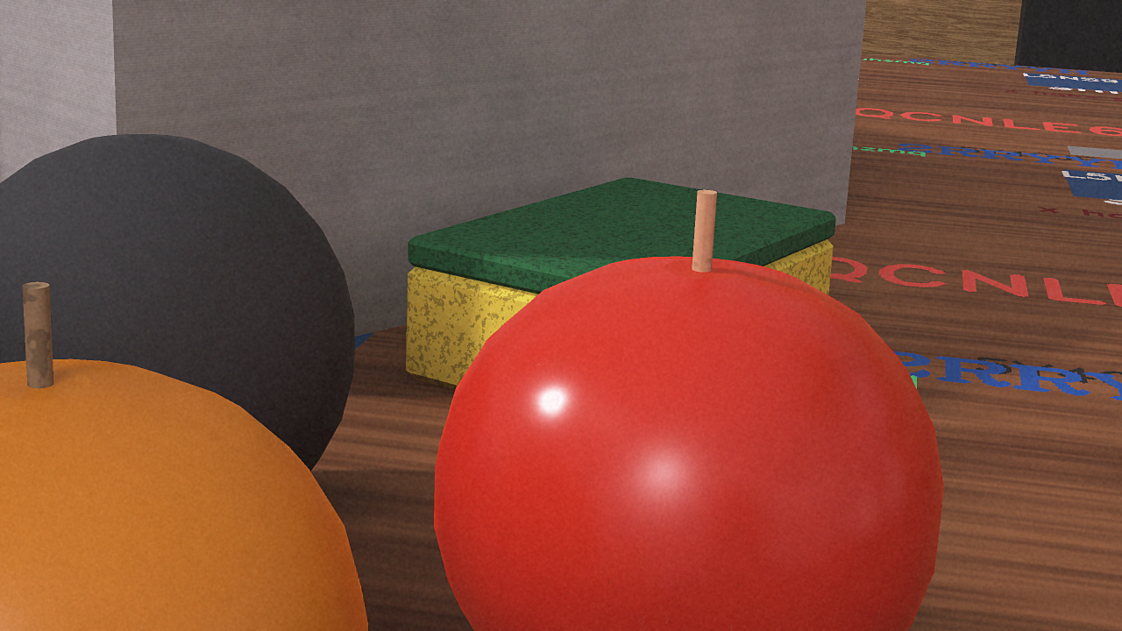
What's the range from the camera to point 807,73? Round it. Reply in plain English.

Point 807,73 sits about 48 cm away.

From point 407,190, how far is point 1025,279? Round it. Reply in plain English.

Best guess: 19 cm.

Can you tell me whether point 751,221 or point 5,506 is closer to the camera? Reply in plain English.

Point 5,506 is nearer.

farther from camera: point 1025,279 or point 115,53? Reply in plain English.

My answer is point 1025,279.

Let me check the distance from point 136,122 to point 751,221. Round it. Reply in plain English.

That's roughly 14 cm.

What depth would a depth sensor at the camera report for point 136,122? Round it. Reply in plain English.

32 cm.

